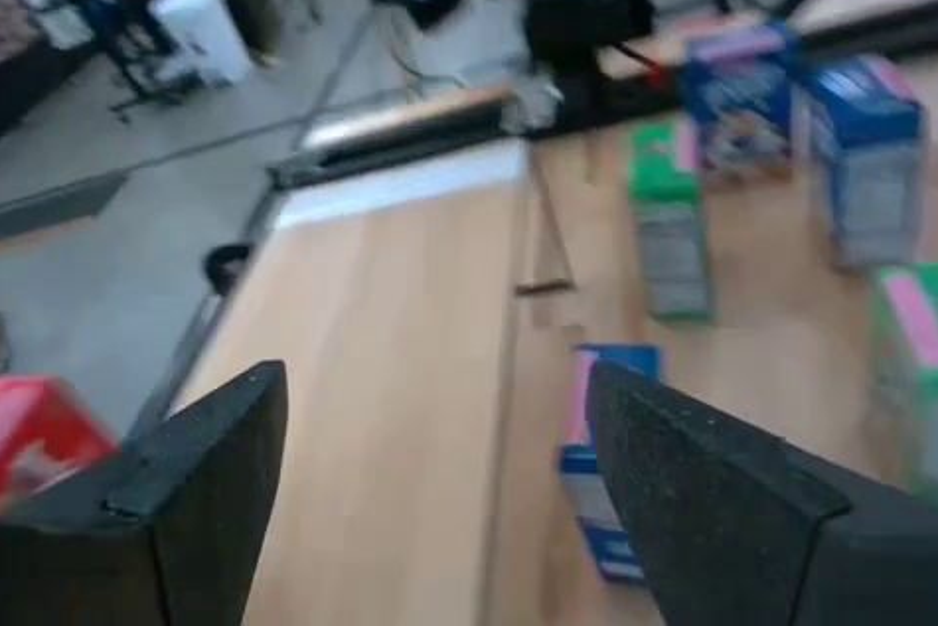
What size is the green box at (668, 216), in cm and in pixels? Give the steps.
True size ≈ 13.3 cm
Edges: (659, 126), (678, 316)
Size in pixels = √((678 - 659)² + (316 - 126)²) = 191 px
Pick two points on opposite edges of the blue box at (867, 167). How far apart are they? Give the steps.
True size ≈ 13.4 cm
Edges: (864, 56), (871, 265)
Size in pixels = √((871 - 864)² + (265 - 56)²) = 209 px
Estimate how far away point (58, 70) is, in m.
5.28
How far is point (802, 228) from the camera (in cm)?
47.5
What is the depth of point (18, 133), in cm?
517.8
